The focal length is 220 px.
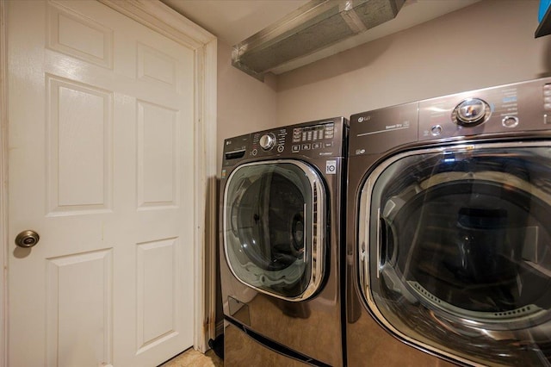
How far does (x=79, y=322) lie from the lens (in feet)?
3.46

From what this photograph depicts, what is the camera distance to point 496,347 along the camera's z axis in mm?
625

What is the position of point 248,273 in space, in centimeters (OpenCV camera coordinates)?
(-14, 48, 117)

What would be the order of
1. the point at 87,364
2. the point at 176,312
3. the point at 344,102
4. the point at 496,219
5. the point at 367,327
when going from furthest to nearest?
the point at 344,102 > the point at 176,312 > the point at 87,364 > the point at 367,327 > the point at 496,219

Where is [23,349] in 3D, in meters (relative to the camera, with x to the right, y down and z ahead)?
(-1.05, 0.69, 0.92)

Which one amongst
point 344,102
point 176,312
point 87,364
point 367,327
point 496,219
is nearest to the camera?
point 496,219

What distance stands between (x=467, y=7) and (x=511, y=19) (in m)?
0.24

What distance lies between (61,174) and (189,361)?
1284mm

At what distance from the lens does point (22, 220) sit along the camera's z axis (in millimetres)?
919

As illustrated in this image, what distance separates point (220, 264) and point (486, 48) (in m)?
1.95

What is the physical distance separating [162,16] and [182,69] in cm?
28

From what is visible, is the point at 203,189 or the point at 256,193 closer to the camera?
the point at 256,193

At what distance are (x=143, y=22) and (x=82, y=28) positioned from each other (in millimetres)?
313

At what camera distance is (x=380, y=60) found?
158 centimetres

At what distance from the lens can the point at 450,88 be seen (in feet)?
4.43

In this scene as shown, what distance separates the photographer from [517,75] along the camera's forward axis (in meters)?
1.18

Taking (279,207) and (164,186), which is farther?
(164,186)

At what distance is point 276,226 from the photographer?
1.13m

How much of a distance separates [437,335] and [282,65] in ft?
6.39

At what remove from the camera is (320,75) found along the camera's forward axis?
1870mm

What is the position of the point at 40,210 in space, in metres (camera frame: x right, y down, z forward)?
(-1.02, 0.12, 0.96)

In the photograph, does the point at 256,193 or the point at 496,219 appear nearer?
the point at 496,219

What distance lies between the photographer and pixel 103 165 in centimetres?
112
